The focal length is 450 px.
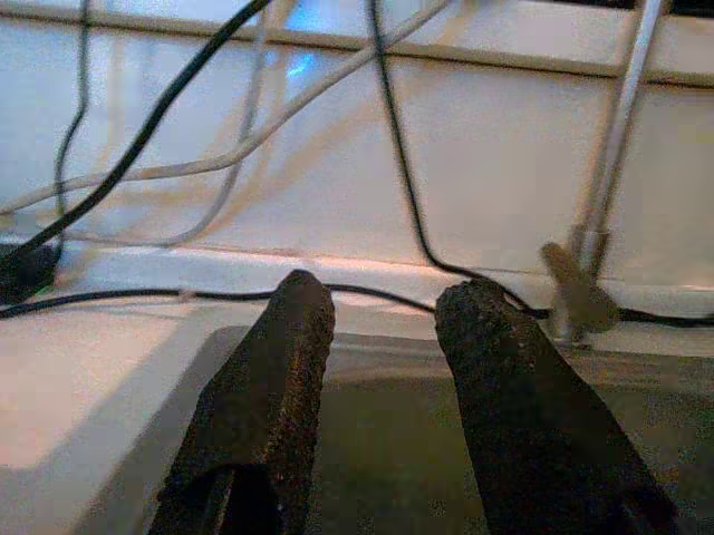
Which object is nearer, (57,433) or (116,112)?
(57,433)

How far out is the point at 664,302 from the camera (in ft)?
1.28

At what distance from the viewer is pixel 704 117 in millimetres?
347

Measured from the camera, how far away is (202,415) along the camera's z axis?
64 mm

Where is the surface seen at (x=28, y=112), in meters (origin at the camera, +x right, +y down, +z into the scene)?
(-0.243, -0.110, 0.329)

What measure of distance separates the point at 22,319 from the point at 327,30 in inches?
11.34

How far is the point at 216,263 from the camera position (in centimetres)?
36.3

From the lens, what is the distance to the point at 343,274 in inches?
14.52

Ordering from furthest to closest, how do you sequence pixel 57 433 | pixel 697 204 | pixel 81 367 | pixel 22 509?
pixel 697 204, pixel 81 367, pixel 57 433, pixel 22 509

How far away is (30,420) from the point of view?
0.688 ft

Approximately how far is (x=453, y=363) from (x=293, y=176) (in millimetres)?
276

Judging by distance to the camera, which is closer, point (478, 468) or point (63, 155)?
point (478, 468)

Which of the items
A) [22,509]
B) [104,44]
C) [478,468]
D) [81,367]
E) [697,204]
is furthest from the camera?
[697,204]

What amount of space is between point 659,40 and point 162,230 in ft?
1.29

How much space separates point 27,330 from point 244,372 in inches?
11.79

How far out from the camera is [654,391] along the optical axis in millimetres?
304

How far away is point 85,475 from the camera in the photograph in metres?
0.18

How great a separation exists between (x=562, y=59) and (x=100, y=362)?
0.37m

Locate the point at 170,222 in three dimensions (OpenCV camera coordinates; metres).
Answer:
(-0.150, -0.031, 0.358)

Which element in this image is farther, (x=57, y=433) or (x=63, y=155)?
(x=63, y=155)

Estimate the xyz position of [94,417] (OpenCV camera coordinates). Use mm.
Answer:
(-128, 77, 216)

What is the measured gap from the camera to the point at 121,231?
360 mm

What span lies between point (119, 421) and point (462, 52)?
314mm
